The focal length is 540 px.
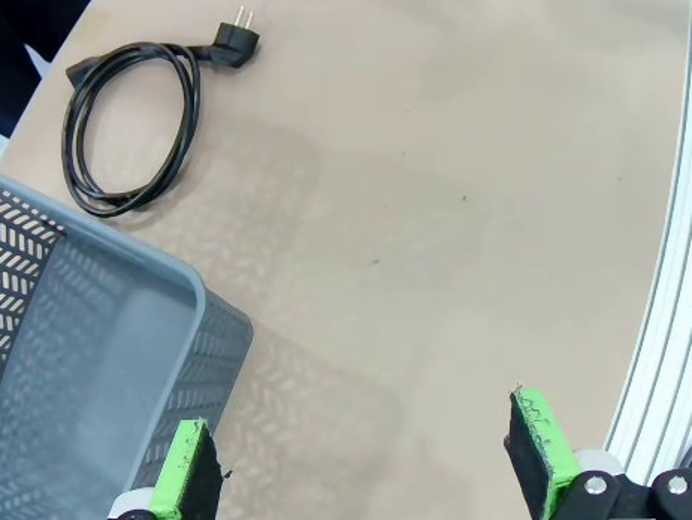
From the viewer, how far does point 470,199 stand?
15.83 inches

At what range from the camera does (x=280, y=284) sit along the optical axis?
1.326 ft

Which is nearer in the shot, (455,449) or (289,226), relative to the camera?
(455,449)

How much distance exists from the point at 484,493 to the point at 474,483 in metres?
0.011

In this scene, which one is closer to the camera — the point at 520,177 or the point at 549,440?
the point at 549,440

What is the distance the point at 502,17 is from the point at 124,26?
14.42 inches

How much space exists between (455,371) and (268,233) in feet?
0.571

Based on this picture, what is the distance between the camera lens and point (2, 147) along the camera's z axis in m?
1.500

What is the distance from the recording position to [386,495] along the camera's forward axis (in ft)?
1.190

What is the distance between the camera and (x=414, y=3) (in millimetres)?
446

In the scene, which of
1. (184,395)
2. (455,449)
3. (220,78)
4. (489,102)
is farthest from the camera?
(220,78)

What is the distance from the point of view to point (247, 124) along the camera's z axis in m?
0.437

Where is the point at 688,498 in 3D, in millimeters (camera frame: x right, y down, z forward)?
(64, 45, 81)

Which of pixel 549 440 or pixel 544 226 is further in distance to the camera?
pixel 544 226

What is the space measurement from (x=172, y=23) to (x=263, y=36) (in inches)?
3.93

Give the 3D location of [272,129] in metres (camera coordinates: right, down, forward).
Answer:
(-0.060, -0.107, 0.433)

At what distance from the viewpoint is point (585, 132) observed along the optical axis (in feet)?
1.324

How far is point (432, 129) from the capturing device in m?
0.417

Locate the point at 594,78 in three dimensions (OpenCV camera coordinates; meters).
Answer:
(0.213, -0.156, 0.413)

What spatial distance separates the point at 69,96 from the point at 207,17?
0.515 ft

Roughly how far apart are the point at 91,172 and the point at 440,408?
1.167 ft

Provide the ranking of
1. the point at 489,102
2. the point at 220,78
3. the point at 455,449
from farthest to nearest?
the point at 220,78 → the point at 489,102 → the point at 455,449

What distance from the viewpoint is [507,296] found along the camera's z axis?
0.384 metres
